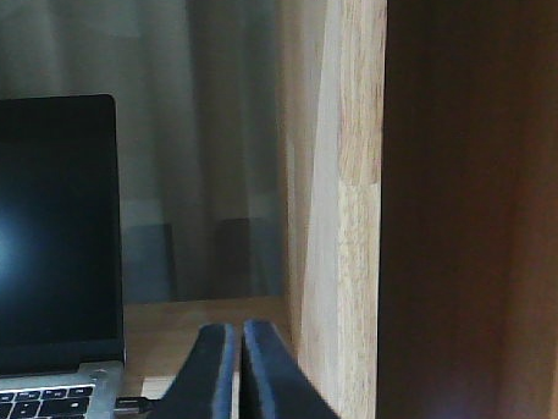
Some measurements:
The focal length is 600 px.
<question>Does the point at column 304, row 82 appear closer to the camera than the point at column 265, row 358 in this picture? Return a boolean.</question>
<answer>false</answer>
<question>How do the point at column 255, row 391 and the point at column 173, row 61 compare, which is closer to the camera?</question>
<answer>the point at column 255, row 391</answer>
<question>Could you check which is nearer to the camera, the point at column 10, row 279 or the point at column 304, row 14?</question>
<answer>the point at column 304, row 14</answer>
<question>what is distance of the point at column 122, row 369 to the camera
No need to be exact.</question>
<answer>461mm</answer>
